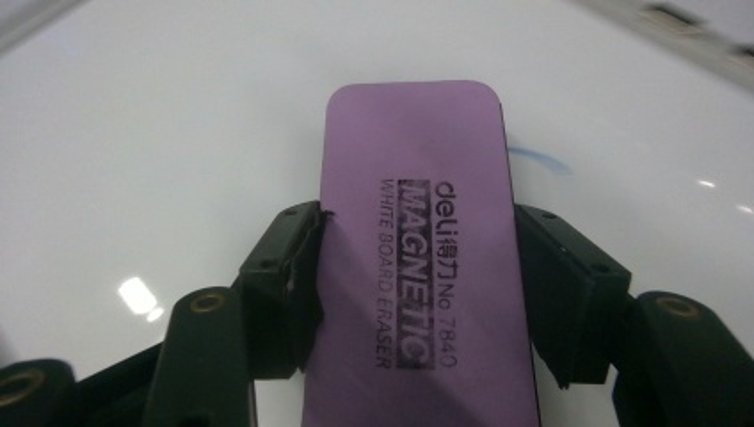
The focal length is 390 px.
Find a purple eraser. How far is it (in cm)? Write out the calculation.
Pixel: (420, 362)
Endpoints: (320, 254), (516, 254)
Span in the image = 516 - 320 = 196 px
Real span ≈ 4.2 cm
Depth = focal length × real span / span in the image = 390 × 4.2 / 196 = 8.4 cm
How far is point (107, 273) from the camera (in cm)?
12.9
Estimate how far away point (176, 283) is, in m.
0.13
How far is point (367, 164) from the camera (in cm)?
9.1
